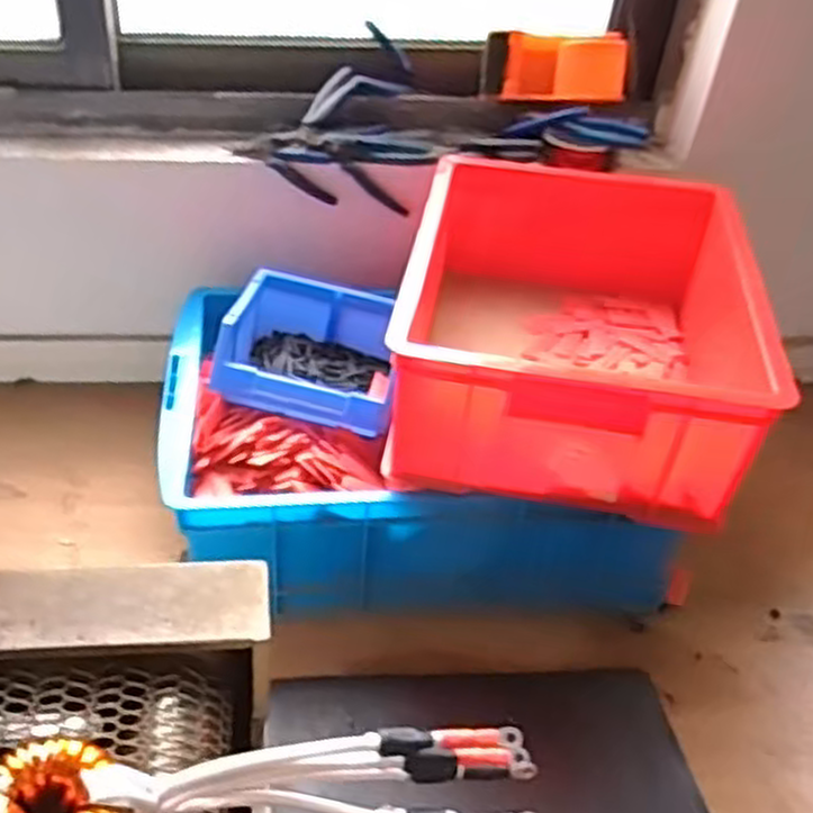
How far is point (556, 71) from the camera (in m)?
0.958
